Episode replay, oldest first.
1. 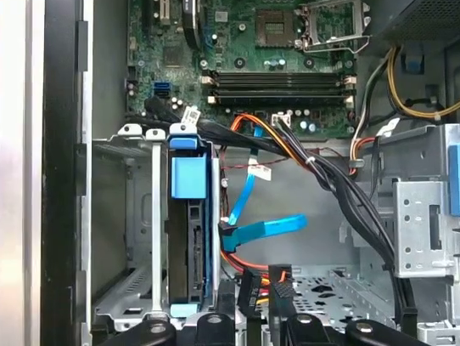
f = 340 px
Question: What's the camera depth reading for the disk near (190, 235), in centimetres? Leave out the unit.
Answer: 21.9

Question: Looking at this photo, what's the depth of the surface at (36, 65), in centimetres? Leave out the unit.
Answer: 37.6

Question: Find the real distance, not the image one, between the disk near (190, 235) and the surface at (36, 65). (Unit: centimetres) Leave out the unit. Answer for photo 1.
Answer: 29.7

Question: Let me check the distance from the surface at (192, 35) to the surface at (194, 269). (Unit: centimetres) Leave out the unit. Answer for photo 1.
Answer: 20.8

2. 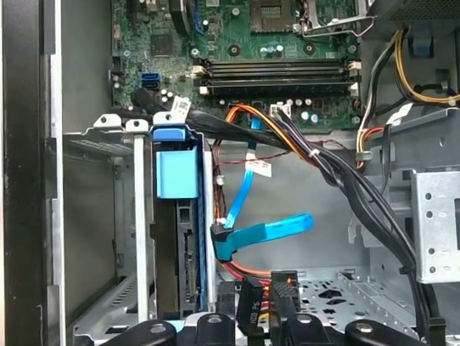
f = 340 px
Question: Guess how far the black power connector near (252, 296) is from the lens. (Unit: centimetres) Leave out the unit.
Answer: 16.9

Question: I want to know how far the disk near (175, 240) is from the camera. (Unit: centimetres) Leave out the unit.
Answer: 19.1

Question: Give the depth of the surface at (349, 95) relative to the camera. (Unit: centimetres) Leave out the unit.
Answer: 33.0

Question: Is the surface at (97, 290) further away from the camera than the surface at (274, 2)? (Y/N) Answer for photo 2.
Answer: N

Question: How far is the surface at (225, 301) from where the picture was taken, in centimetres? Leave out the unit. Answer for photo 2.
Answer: 13.9

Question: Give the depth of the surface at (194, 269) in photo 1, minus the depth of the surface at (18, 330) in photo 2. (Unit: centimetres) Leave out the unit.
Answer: 5.3

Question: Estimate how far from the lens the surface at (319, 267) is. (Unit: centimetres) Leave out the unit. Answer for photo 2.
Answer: 34.4

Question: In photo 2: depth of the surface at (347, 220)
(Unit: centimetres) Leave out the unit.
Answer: 34.5

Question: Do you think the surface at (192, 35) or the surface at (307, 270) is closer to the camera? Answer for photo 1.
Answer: surface at (192, 35)

